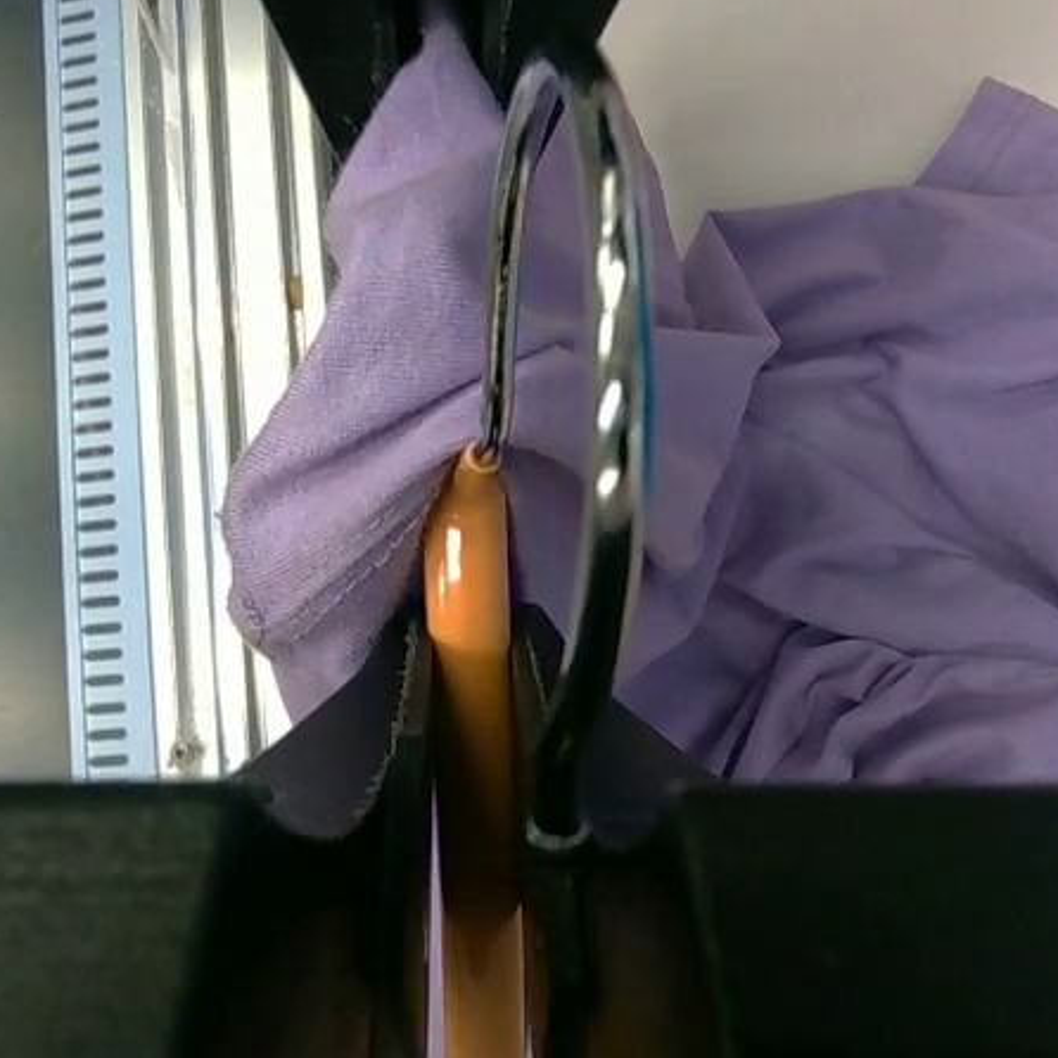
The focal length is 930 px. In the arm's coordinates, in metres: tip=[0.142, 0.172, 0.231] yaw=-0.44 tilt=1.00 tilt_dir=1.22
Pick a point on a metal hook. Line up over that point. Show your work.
Metal hook: pixel (608, 551)
Going straight down, the gripper lands at: (477, 624)
Gap right in the picture ~ 0.023 m
Gap up in the picture ~ 0.005 m
Picture right, in the arm's axes = (cos(yaw), sin(yaw)) = (cos(-0.44), sin(-0.44)) = (0.905, -0.426)
Picture up, in the arm's axes = (-sin(yaw), cos(yaw)) = (0.426, 0.905)
Move = gap right * picture right + gap up * picture up = 0.023 * (0.905, -0.426) + 0.005 * (0.426, 0.905) = (0.023, -0.005) m
Goal = tip + move = (0.142, 0.172) + (0.023, -0.005) = (0.165, 0.167) m
Length of the move = sqrt(0.023**2 + (-0.005)**2) = 0.024 m
Lined up already (within 0.02 m)? 0.024 >= 0.02, so no
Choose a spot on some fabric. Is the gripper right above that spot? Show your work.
Fabric: pixel (940, 563)
Going straight down, the gripper lands at: (477, 624)
Gap right in the picture ~ 0.132 m
Gap up in the picture ~ 0.019 m
Picture right, in the arm's axes = (cos(yaw), sin(yaw)) = (cos(-0.44), sin(-0.44)) = (0.905, -0.426)
Picture up, in the arm's axes = (-sin(yaw), cos(yaw)) = (0.426, 0.905)
Move = gap right * picture right + gap up * picture up = 0.132 * (0.905, -0.426) + 0.019 * (0.426, 0.905) = (0.128, -0.039) m
Goal = tip + move = (0.142, 0.172) + (0.128, -0.039) = (0.270, 0.133) m
Length of the move = sqrt(0.128**2 + (-0.039)**2) = 0.134 m
Lined up (within 0.02 m)? 0.134 >= 0.02, so no
